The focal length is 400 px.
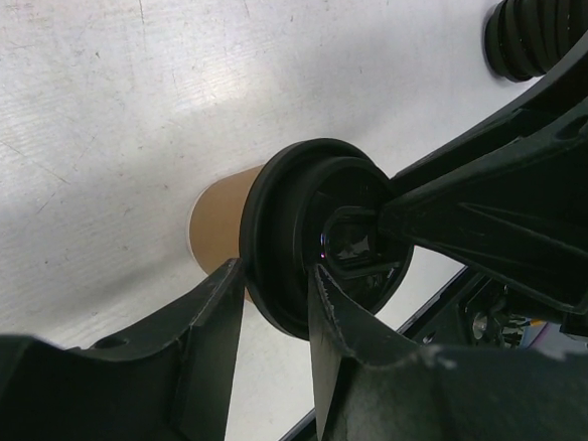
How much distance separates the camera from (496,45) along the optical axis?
40.9 cm

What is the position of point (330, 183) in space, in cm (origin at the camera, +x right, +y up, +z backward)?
(1.5, 1.5, -16.1)

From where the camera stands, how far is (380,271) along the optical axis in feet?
0.595

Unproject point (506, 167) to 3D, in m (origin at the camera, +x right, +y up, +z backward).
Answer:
(0.074, 0.018, -0.138)

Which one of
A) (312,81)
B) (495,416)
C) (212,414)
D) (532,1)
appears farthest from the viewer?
(532,1)

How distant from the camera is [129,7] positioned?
0.205m

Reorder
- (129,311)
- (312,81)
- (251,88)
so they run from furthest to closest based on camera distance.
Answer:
(312,81)
(251,88)
(129,311)

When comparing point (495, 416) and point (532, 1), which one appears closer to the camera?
point (495, 416)

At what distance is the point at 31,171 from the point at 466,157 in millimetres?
199

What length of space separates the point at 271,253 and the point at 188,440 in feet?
0.291

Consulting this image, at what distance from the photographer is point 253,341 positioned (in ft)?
0.865

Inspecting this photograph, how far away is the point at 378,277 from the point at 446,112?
26.7 cm

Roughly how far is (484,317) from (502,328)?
0.132ft

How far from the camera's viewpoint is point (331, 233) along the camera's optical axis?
0.164 meters

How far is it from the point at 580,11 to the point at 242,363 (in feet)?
1.362

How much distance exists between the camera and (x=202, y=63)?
231mm

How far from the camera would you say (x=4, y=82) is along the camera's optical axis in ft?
0.569

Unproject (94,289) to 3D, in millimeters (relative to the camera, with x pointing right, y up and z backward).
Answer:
(-103, -36, -201)

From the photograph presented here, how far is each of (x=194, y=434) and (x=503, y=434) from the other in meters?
0.061

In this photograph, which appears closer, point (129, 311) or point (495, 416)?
point (495, 416)

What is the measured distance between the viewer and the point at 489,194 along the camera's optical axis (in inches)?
5.81

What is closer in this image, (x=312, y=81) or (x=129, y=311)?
(x=129, y=311)

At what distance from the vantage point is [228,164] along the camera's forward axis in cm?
24.5
